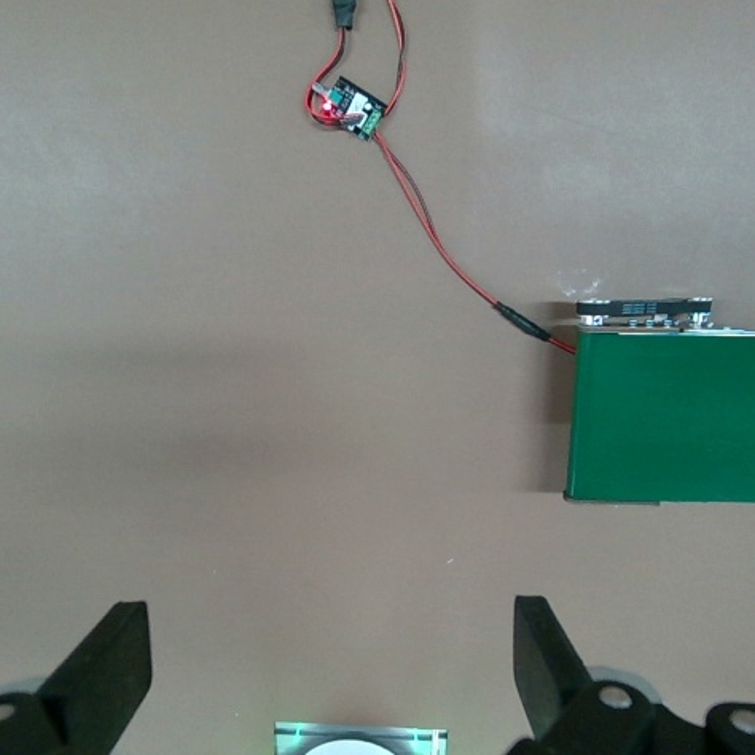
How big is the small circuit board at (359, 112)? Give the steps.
Physical span: about 4.8 cm
Edges: (330, 94), (377, 124)
Span in pixels = sqrt((377 - 330)^2 + (124 - 94)^2) = 56 px
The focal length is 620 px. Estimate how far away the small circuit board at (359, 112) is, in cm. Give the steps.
Distance = focal length * physical span / span in pixels = 620 * 4.8 / 56 = 53.1 cm
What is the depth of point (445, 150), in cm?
54.9
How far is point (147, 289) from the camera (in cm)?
59.0
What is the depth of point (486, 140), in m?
0.55
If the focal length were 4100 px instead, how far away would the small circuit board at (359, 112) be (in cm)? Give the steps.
Distance = focal length * physical span / span in pixels = 4100 * 4.8 / 56 = 351.4 cm
